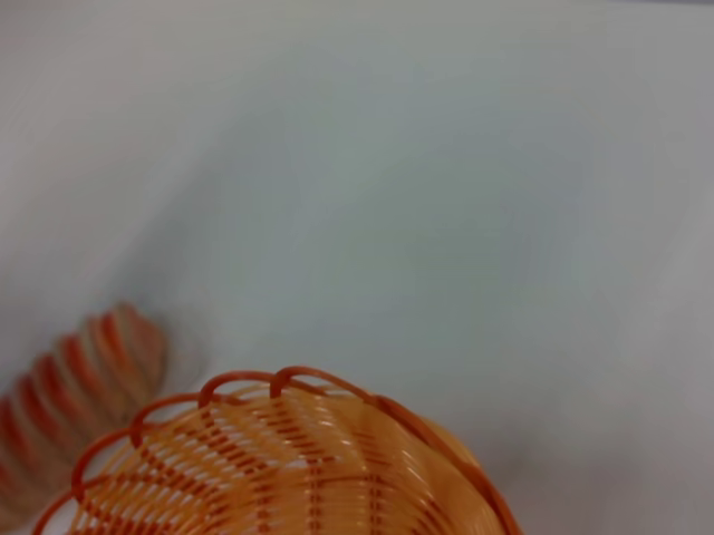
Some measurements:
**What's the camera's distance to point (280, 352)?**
339 millimeters

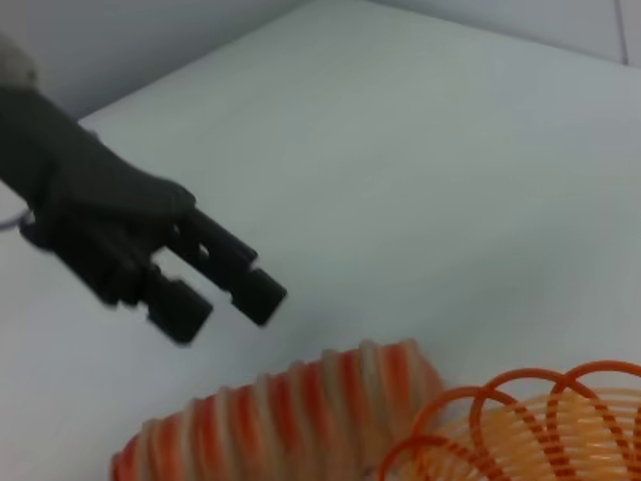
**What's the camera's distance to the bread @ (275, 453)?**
401 millimeters

